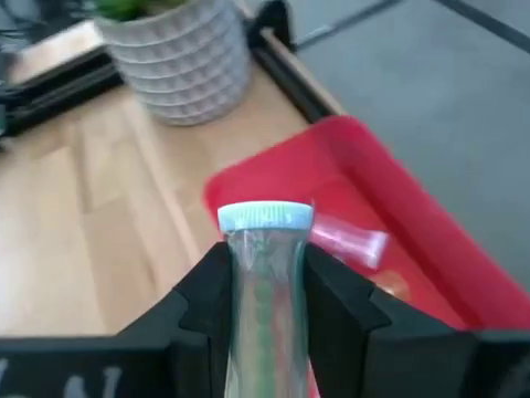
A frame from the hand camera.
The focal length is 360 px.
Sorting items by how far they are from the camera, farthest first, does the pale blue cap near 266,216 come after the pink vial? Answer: yes
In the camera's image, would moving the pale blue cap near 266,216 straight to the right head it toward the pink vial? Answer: yes
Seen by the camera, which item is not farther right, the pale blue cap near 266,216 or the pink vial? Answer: the pale blue cap
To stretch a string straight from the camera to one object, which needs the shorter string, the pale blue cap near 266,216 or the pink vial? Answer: the pale blue cap
